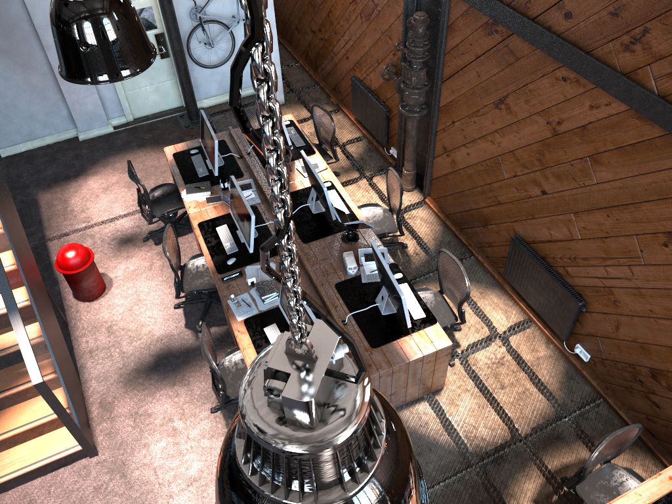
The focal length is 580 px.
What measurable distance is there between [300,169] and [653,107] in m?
3.92

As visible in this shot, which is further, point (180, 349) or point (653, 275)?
point (180, 349)

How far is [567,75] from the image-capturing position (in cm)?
465

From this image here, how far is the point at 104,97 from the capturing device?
28.7 ft

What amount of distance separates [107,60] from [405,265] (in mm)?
4802

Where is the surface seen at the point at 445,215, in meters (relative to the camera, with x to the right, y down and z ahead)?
(1.38, -0.46, 7.29)

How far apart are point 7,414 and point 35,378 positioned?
3.65 ft

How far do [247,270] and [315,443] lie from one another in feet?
16.9

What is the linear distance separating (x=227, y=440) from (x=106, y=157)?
8.33 m

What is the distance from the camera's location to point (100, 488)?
202 inches

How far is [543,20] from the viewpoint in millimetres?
4687

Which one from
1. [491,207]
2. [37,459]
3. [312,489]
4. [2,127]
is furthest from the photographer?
[2,127]

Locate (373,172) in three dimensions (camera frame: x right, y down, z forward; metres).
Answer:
(0.51, -1.11, 8.08)

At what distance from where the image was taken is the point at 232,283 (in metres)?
5.76

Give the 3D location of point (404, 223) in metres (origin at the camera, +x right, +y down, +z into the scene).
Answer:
(0.87, -0.36, 7.36)

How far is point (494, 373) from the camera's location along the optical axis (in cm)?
581

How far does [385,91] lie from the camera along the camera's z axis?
7686 mm

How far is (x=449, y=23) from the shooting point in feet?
19.3

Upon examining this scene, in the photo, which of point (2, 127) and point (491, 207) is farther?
point (2, 127)

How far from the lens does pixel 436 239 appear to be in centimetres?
713

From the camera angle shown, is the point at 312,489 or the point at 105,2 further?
the point at 105,2

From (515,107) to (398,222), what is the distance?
176 cm

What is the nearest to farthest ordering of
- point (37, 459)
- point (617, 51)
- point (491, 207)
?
point (617, 51) → point (37, 459) → point (491, 207)
